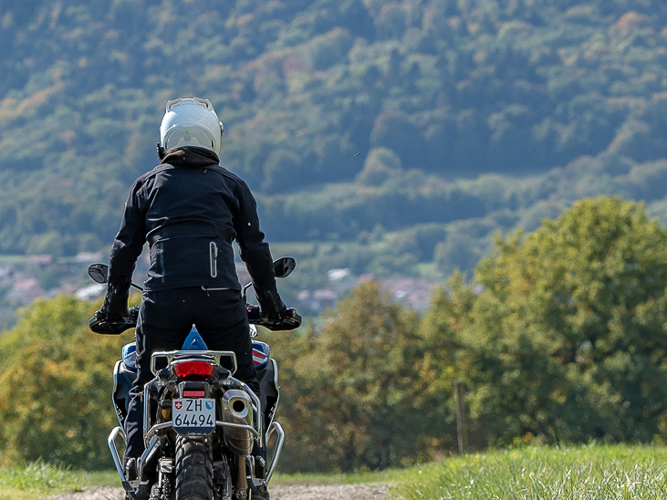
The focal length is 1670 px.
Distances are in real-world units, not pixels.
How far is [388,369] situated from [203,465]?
58822mm

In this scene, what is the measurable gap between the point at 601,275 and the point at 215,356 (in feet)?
202

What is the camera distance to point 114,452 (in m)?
10.5

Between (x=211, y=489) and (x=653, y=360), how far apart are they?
206ft

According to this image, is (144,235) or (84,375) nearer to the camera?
(144,235)

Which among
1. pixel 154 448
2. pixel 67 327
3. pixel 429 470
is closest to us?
pixel 154 448

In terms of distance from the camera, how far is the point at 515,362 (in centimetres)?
6813

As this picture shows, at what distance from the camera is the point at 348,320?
6991 centimetres

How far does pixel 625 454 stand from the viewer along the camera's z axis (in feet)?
59.2

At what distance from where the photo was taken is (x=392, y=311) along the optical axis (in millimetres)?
70313

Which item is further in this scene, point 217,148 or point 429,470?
point 429,470

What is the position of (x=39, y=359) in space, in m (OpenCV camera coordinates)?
(-11.14, 4.14, 64.04)

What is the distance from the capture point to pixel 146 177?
10105 millimetres

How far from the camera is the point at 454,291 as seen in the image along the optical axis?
77.7m

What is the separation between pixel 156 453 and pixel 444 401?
191 feet

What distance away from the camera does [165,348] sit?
9.83m

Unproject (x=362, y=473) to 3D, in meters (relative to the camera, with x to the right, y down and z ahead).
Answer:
(0.42, 3.18, 23.73)

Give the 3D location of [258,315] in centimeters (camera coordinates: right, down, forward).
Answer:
(-45, 40, 1023)

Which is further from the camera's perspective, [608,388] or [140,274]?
[608,388]

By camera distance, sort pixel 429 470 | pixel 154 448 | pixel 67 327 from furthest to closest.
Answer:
1. pixel 67 327
2. pixel 429 470
3. pixel 154 448

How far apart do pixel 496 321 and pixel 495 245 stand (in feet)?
18.6

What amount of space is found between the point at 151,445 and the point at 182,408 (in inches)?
17.8

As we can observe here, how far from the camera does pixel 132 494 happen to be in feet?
32.5
